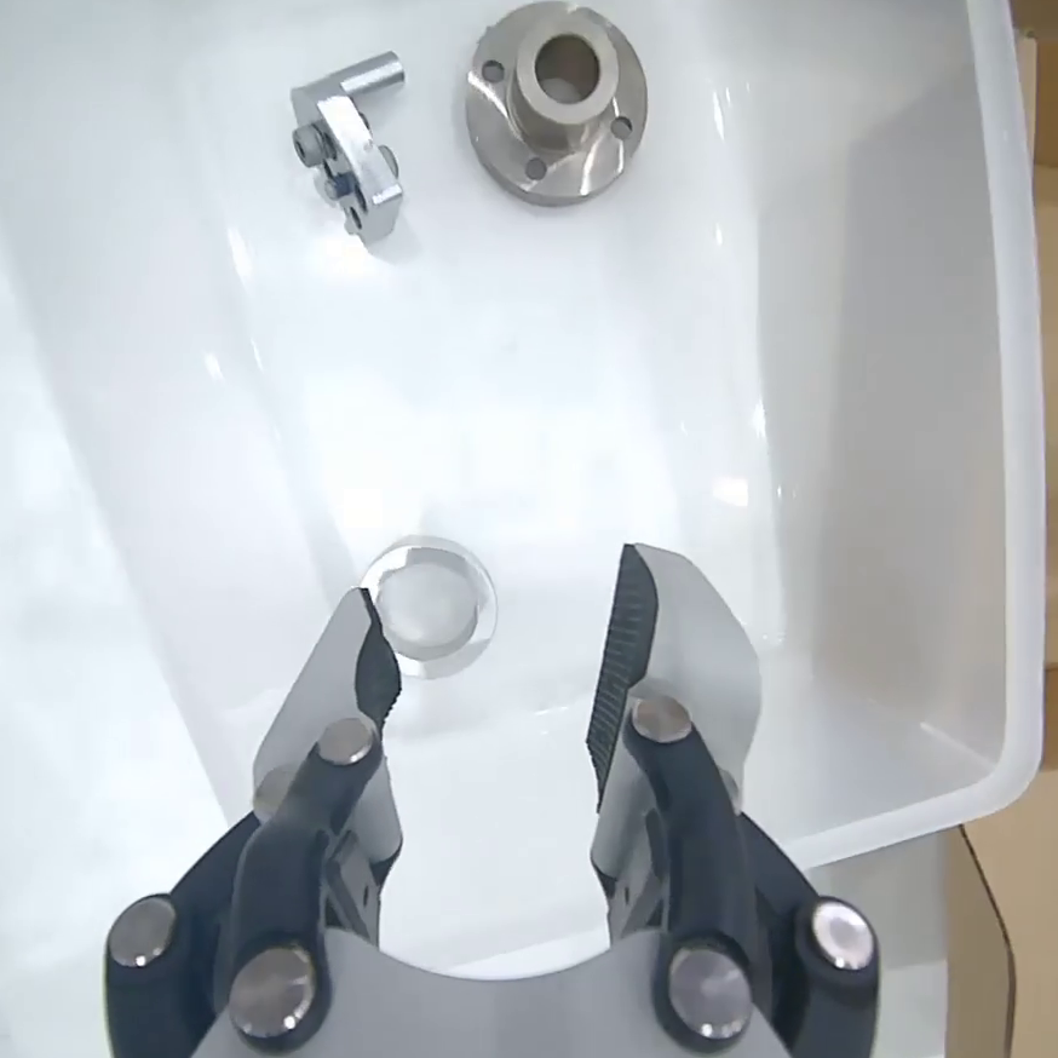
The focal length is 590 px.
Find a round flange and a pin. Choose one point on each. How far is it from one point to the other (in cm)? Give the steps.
Round flange: at (558, 103), depth: about 16.2 cm
Pin: at (351, 153), depth: about 16.2 cm
Gap in the image plane: about 6.1 cm
Depth gap = 16.2 - 16.2 = 0.0 cm
Distance = sqrt(gap in the image plane^2 + depth gap^2) = sqrt(6.1^2 + 0.0^2) = 6.1 cm
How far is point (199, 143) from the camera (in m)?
0.175
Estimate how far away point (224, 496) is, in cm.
20.0
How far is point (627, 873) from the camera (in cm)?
8.1
